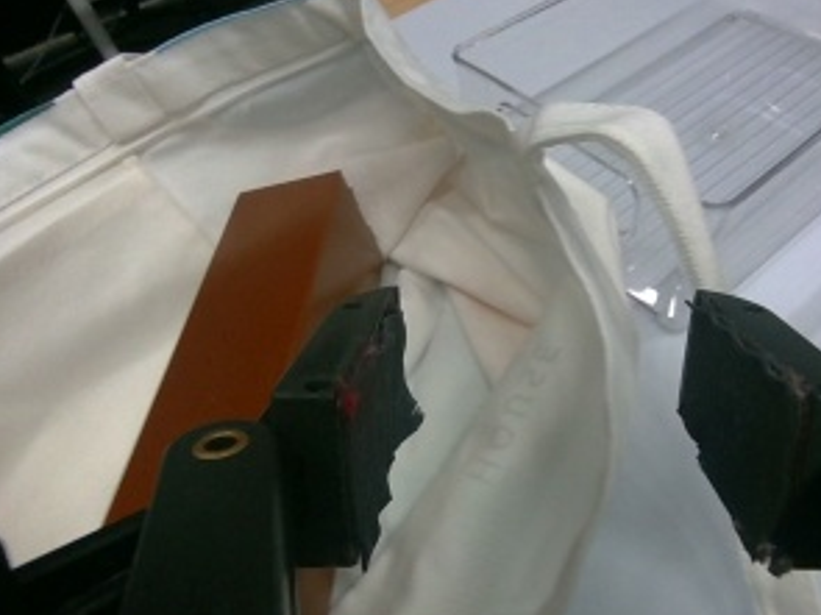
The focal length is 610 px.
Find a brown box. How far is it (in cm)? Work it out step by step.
Pixel: (246, 304)
Edge pixels: (130, 454), (345, 187)
Apparent size = sqrt((345 - 130)**2 + (454 - 187)**2) = 343 px
True size ~ 12.7 cm
Distance from the camera = focal length * true size / apparent size = 610 * 12.7 / 343 = 22.6 cm
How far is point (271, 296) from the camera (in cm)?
21.3
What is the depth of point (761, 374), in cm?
8.0
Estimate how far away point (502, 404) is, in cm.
20.3
